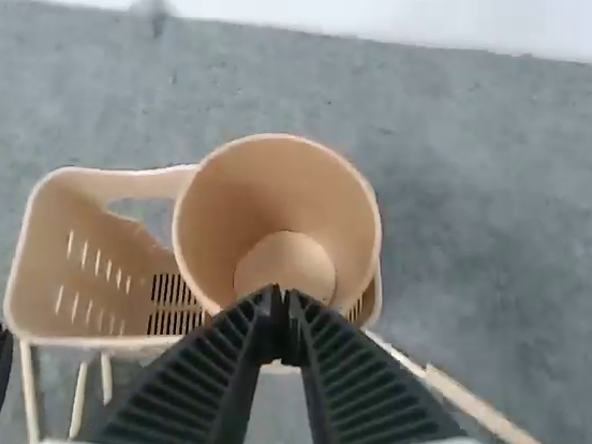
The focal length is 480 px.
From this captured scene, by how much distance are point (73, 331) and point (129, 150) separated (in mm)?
224

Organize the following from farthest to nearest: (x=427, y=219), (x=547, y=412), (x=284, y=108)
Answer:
(x=284, y=108), (x=427, y=219), (x=547, y=412)

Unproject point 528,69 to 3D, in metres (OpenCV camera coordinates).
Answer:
(0.214, -0.141, 0.439)

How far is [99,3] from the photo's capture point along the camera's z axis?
463 millimetres

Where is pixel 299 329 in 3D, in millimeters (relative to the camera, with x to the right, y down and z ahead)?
(1, 27, 120)

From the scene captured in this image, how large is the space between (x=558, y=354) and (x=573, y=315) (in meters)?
0.032

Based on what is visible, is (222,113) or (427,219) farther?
(222,113)

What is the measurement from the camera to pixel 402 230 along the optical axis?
380mm

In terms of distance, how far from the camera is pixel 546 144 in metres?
0.407

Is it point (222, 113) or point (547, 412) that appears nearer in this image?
point (547, 412)

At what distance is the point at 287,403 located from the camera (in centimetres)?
33.2

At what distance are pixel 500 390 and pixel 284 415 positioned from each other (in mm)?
149

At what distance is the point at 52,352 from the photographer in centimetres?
35.5

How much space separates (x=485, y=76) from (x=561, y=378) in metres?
0.265

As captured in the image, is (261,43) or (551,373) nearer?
(551,373)

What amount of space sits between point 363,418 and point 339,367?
15 millimetres

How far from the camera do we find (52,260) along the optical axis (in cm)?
22.7

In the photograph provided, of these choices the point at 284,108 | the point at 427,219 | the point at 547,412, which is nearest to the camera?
the point at 547,412

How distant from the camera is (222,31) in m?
0.474

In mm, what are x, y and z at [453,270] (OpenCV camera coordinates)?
(120, 37, 363)

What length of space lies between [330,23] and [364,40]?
0.041 meters

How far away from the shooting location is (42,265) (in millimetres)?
221

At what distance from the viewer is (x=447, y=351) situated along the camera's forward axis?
34.0 centimetres
